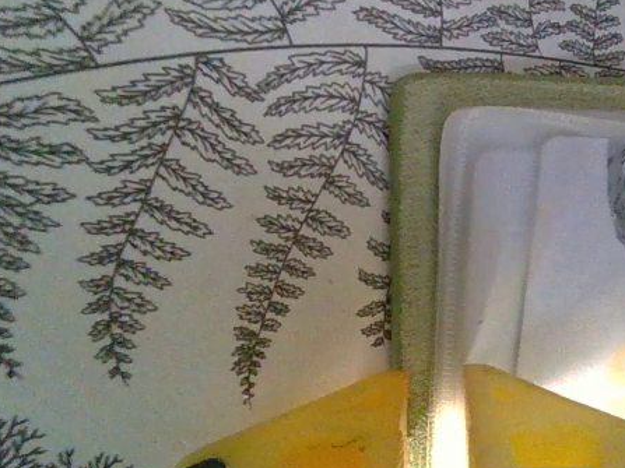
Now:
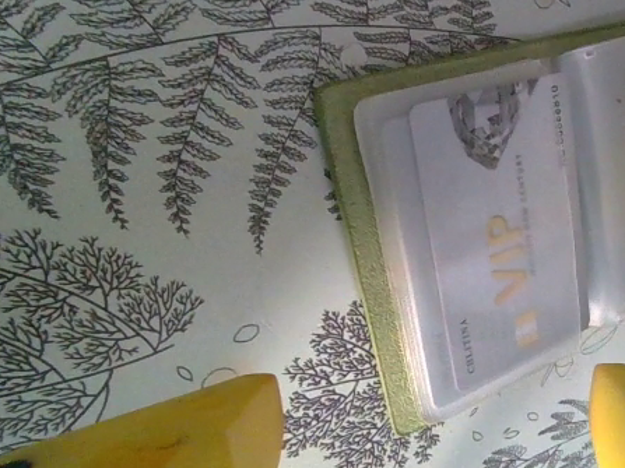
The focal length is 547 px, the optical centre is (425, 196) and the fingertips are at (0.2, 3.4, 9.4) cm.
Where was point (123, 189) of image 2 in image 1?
[15, 311]
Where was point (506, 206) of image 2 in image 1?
out of view
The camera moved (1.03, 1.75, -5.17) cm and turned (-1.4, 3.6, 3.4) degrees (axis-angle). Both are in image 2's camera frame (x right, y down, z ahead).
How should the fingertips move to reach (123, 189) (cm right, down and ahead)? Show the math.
Match in image 1: (15, 311)
Lens distortion: small
With the camera's turn undone = (15, 311) rotated by (1.4, -3.6, -3.4) degrees = (-31, 329)
Shift in x = -31 - 123 = -154 px
Pixels from centre = -31 - 425 = -456 px
Depth = (focal length × move right - pixels from centre × move ahead) / shift = (547 × 1.03 - (-456) × (-5.17)) / (-154) = (563.41 - 2357.52) / (-154) = -1794.11 / (-154) = 11.7 cm
Right of the camera = (x - centre x) × depth / focal length = (123 - 425) × 11.7 / 547 = -6.5 cm
Down from the camera = (y - centre y) × depth / focal length = (189 - 196) × 11.7 / 547 = -0.1 cm
From the fingertips = (right, down, depth) - fingertips = (-6.5, -0.1, 11.7) - (0.2, 3.4, 9.4) = (-6.7, -3.5, 2.3) cm
Would closing now pinch that exact spot? no
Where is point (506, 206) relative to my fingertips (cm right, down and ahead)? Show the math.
Match in image 1: out of view, so can't triangulate
Depth by eye ≈ 15.8 cm
Right of the camera = (x - centre x) × depth / focal length = (506 - 425) × 15.8 / 547 = 2.3 cm
Down from the camera = (y - centre y) × depth / focal length = (206 - 196) × 15.8 / 547 = 0.3 cm
From the fingertips = (right, down, depth) - fingertips = (2.3, 0.3, 15.8) - (0.2, 3.4, 9.4) = (2.1, -3.1, 6.4) cm
Would closing now pinch that exact spot? no
